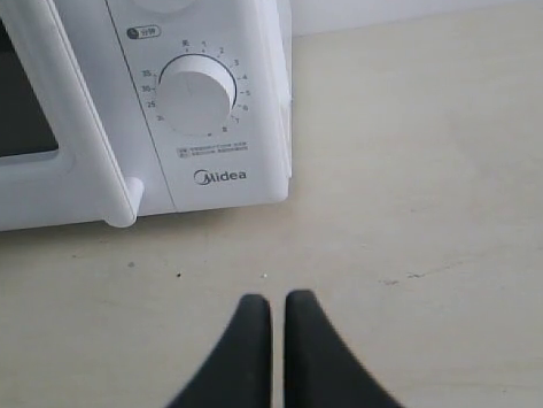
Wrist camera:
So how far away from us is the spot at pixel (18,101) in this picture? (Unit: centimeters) 35.1 centimeters
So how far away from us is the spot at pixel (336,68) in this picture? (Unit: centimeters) 59.6 centimeters
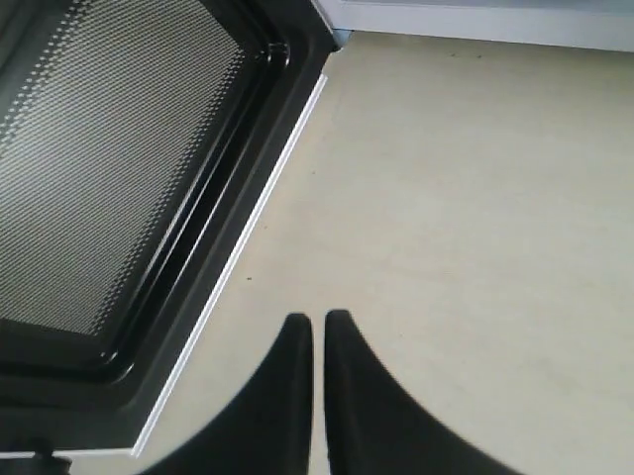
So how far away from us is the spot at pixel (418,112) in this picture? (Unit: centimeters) 38.0 centimeters
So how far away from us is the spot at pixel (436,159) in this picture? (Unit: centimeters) 35.7 centimeters
